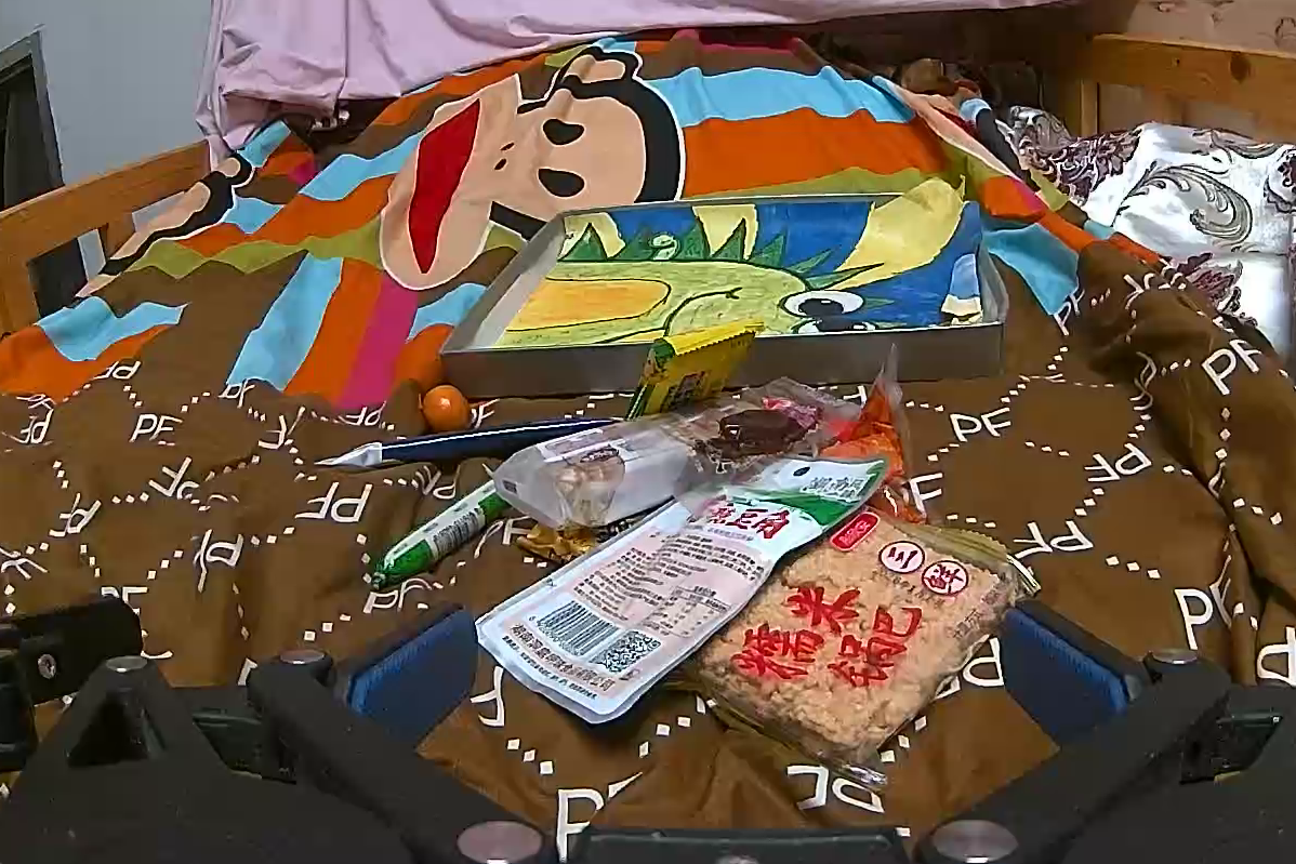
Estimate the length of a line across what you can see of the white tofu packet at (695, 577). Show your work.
Real size ~ 15.9 cm
Edge pixels: (522, 683), (884, 462)
Apparent size = sqrt((884 - 522)**2 + (683 - 462)**2) = 424 px
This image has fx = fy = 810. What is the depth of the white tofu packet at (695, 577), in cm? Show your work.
Depth = focal length * real size / apparent size = 810 * 15.9 / 424 = 30.4 cm
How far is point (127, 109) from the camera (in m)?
1.080
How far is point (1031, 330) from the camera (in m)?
0.478
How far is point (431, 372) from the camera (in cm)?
48.9
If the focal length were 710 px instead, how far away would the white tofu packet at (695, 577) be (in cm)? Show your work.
Depth = focal length * real size / apparent size = 710 * 15.9 / 424 = 26.6 cm
